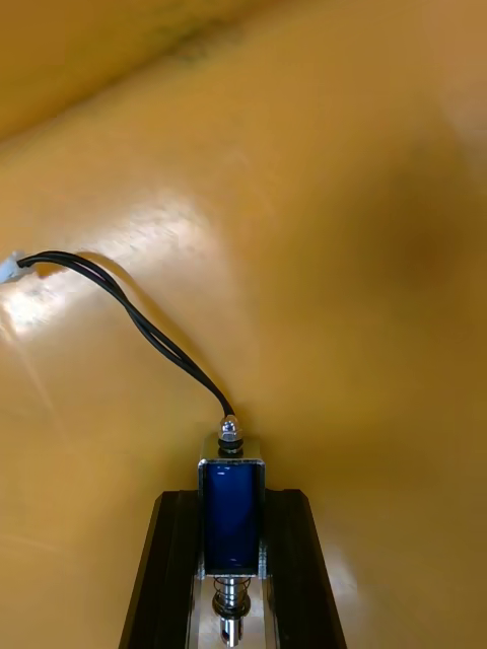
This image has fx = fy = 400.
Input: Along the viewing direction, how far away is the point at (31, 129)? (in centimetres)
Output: about 9.9 cm
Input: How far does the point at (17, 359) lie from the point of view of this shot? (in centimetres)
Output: about 10.7 cm
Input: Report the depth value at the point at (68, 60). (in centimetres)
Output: about 8.4 cm
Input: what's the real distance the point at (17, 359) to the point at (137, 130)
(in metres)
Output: about 0.068 m
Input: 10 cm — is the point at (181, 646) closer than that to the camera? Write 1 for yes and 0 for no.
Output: 1
